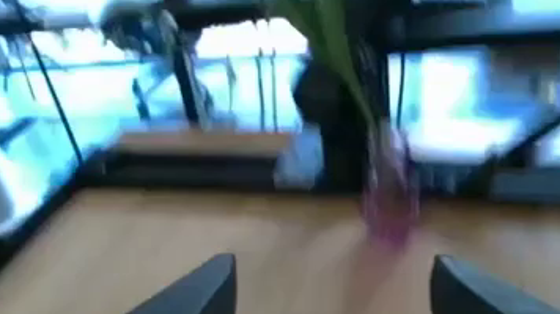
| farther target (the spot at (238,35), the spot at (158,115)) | The spot at (158,115) |
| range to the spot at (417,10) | 0.936 m |
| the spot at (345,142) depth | 0.576 m |
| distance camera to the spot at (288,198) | 0.627 m |
